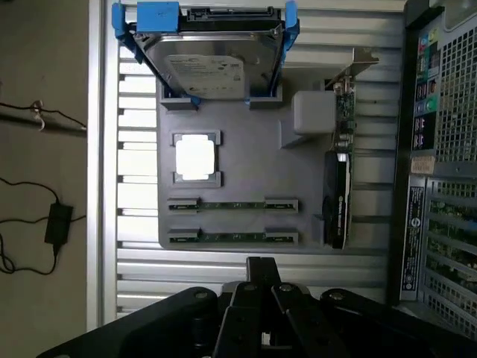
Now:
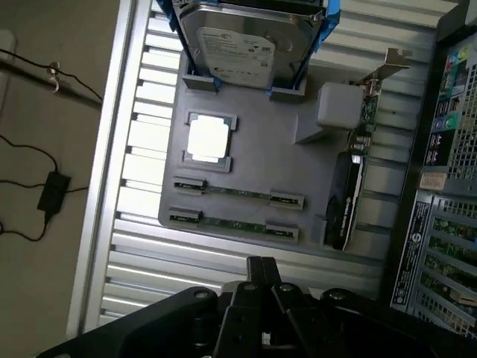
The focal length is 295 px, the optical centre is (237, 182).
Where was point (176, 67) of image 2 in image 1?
[153, 91]
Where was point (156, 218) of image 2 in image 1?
[157, 241]
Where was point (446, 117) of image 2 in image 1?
[426, 100]
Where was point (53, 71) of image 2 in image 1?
[36, 110]
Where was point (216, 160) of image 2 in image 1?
[206, 177]
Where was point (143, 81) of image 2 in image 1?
[123, 110]
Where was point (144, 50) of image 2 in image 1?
[119, 79]
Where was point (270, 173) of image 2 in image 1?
[261, 181]
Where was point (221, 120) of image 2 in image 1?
[205, 136]
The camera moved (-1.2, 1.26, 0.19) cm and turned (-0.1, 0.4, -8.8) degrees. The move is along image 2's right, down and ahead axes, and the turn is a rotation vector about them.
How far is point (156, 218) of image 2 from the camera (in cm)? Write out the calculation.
In image 1: (157, 241)
Lens distortion: small
Corrected for the turn = (157, 241) rotated by (0.1, -0.4, 8.8) degrees = (147, 227)
Shift in x = 147 - 156 = -9 px, too small to triangulate
Depth ~ 34.9 cm
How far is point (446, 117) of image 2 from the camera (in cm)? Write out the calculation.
In image 1: (426, 100)
Lens distortion: small
Corrected for the turn = (426, 100) rotated by (0.1, -0.4, 8.8) degrees = (433, 129)
Shift in x = 433 - 446 = -13 px
Pixels from centre = 433 - 237 = 196 px
Depth = (focal length * move right - pixels from centre * move ahead) / shift = (295 * (-1.2) - 196 * 0.19) / (-13) = (-354 - 37.24) / (-13) = -391.24 / (-13) = 30.1 cm
